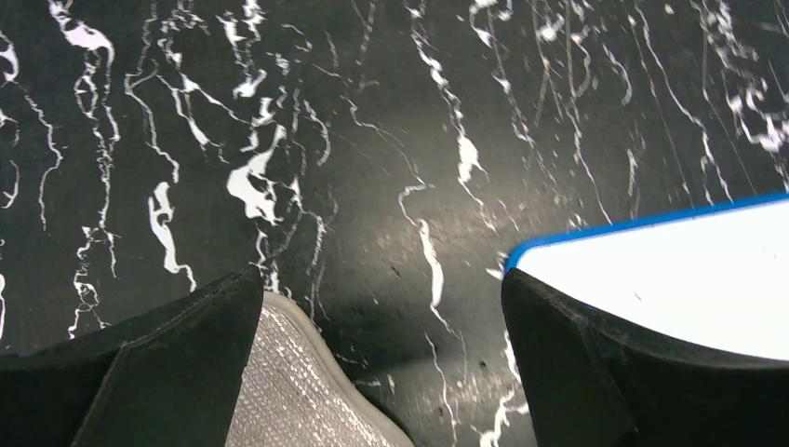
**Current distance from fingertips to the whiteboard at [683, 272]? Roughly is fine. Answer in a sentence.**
The whiteboard at [683, 272] is located 19 cm from the end effector's fingertips.

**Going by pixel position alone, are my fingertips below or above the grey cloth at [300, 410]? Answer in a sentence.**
The fingertips appear above the grey cloth at [300, 410] in the picture.

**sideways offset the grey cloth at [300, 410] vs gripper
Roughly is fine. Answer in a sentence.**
The horizontal offset in the image from the tool tip to the grey cloth at [300, 410] is 4 cm left.

